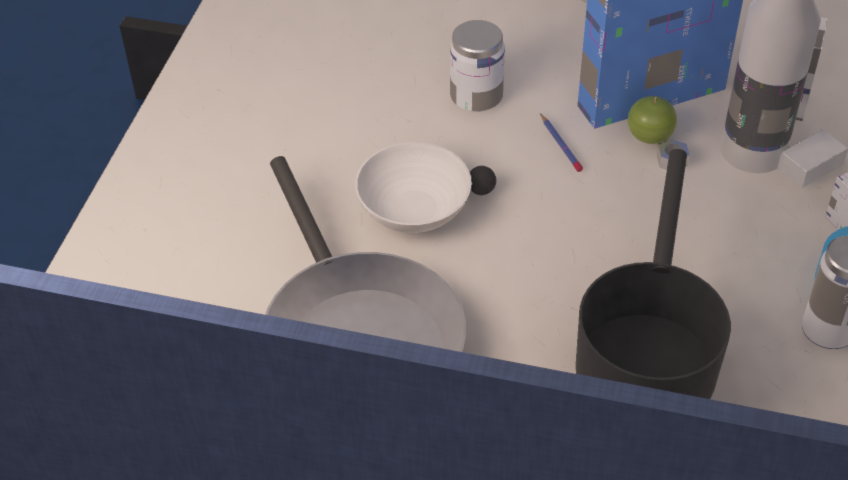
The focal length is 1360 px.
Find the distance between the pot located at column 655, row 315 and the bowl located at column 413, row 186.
0.37 m.
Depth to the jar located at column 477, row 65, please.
1.83 m.
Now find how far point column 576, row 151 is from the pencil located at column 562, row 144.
0.02 m.
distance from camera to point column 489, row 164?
1.83 m.
